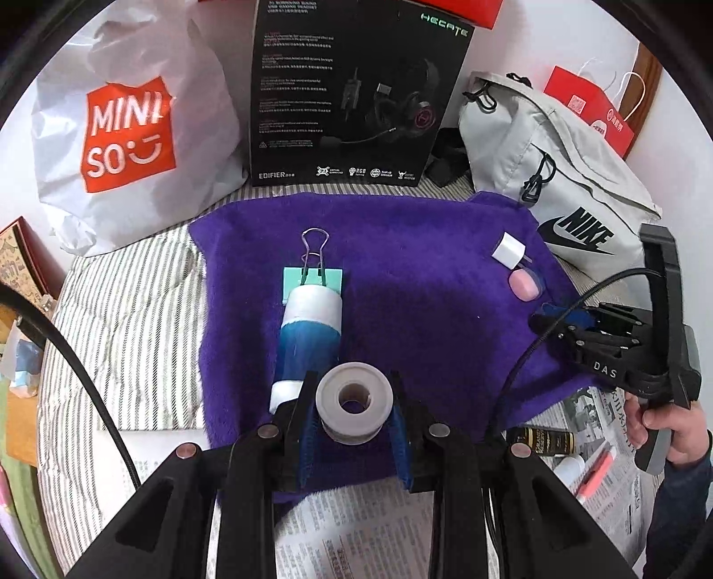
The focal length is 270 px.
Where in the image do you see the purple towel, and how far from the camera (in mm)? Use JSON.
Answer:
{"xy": [424, 321], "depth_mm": 204}

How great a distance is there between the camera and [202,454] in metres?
0.068

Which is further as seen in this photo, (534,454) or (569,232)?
(569,232)

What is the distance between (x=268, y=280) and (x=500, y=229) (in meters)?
0.254

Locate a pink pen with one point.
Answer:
[595,474]

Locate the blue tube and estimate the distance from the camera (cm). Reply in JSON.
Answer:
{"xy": [308, 338], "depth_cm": 14.4}

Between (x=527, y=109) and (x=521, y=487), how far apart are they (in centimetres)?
34.0

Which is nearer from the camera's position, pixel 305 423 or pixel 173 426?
pixel 305 423

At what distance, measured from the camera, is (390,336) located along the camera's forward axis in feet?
0.629

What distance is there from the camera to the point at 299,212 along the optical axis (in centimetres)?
21.5

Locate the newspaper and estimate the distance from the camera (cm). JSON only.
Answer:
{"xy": [356, 525], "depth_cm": 12.3}

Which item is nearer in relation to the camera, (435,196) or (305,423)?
(305,423)

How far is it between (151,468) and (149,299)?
13.4 centimetres

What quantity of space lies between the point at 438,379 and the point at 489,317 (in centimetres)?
8.2

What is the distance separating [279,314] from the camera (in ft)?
0.604

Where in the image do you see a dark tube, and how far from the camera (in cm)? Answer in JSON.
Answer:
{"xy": [541, 440], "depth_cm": 15.5}

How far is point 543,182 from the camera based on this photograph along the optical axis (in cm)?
23.2

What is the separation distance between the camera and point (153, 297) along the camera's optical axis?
0.183 meters

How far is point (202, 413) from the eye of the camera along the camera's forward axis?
0.145 metres

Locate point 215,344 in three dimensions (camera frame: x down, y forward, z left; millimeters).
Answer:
(20, 136, 75)

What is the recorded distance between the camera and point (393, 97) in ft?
0.705

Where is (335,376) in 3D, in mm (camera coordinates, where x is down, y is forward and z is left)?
(26, 104, 6)
